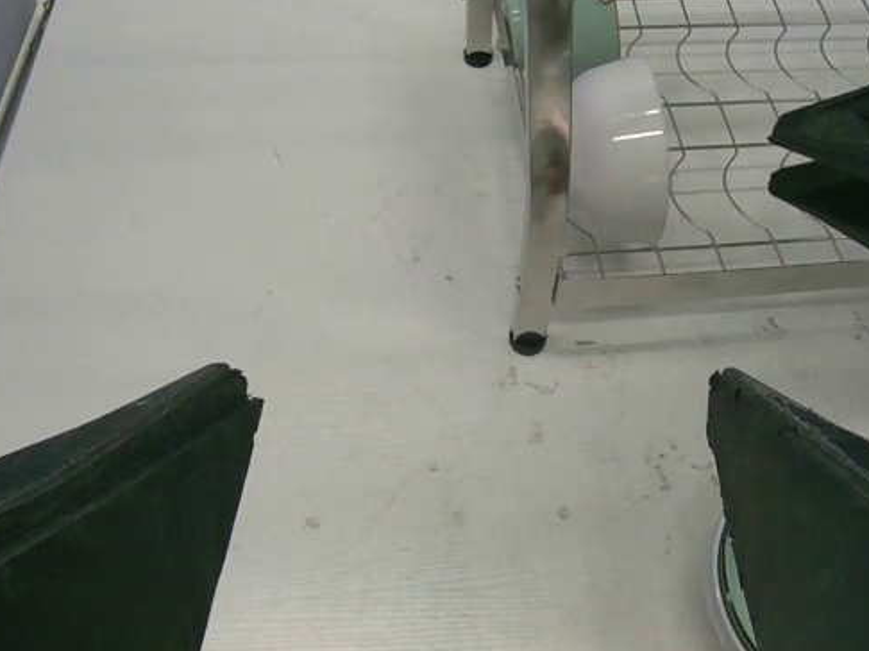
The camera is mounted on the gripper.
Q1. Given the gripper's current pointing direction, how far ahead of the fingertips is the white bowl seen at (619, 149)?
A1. About 0.238m.

